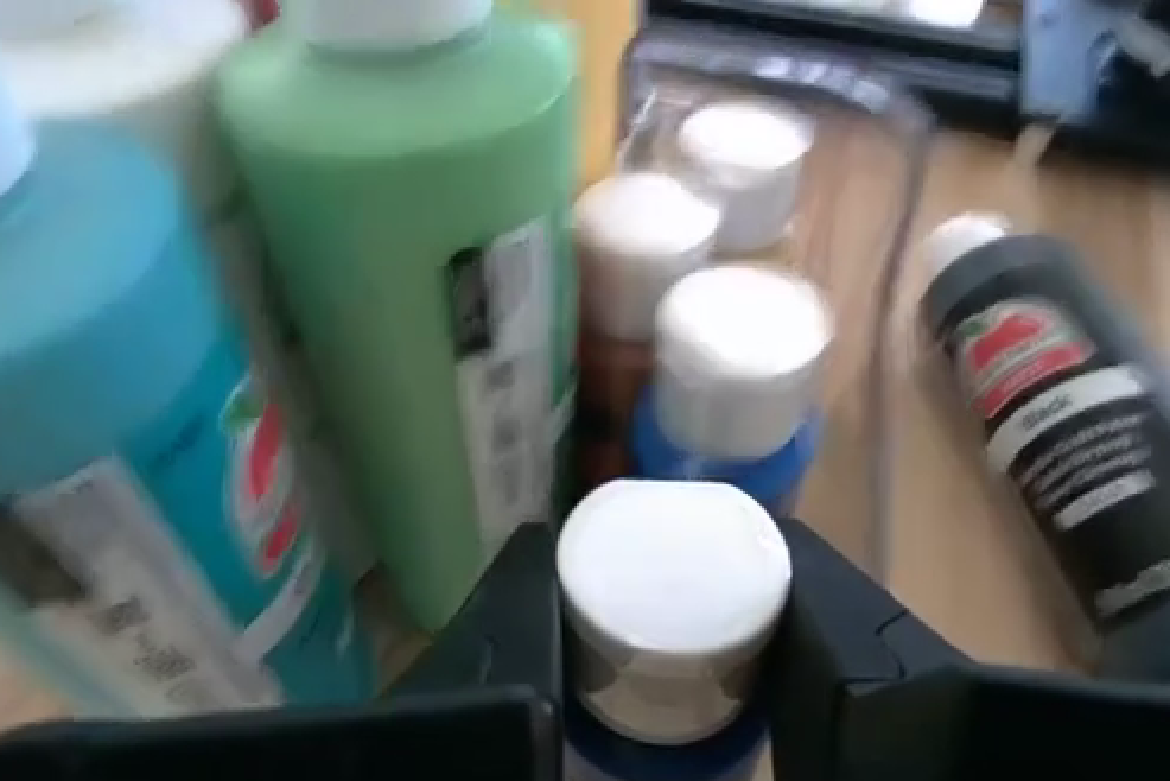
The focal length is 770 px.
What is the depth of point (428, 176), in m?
0.094
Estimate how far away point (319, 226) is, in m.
0.100
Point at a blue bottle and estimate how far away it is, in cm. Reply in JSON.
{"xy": [48, 459], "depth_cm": 7.5}
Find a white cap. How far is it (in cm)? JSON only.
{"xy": [744, 319], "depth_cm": 12.3}
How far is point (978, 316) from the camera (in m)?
0.221
